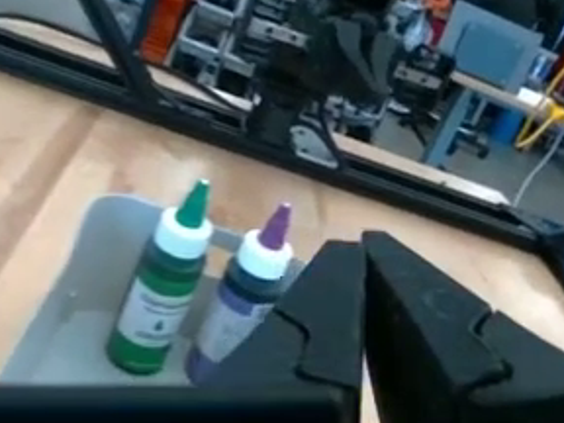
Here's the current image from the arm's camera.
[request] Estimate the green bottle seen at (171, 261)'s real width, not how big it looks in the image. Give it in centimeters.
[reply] ~3.1 cm.
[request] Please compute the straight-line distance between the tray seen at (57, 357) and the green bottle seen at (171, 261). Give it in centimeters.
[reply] ~8.6 cm.
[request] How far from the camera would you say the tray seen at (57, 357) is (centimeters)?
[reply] ~34.2 cm.
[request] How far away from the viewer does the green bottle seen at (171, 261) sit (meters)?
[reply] ~0.327 m.
